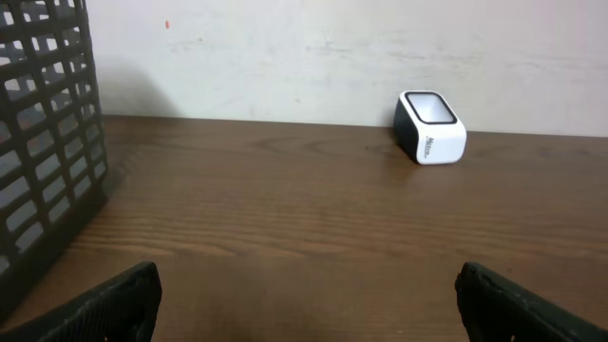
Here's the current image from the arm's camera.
Q1. the basket at x=53, y=161 less than 0.43 metres from the end effector fingertips
Write 1 for yes and 0 for no.
A1. 1

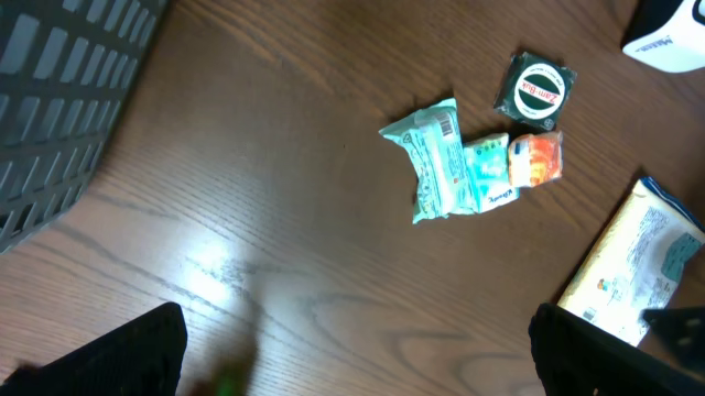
Q2. the snack bag at x=534, y=149 less than 0.76 metres from the end effector fingertips
Write 1 for yes and 0 for no.
A2. 1

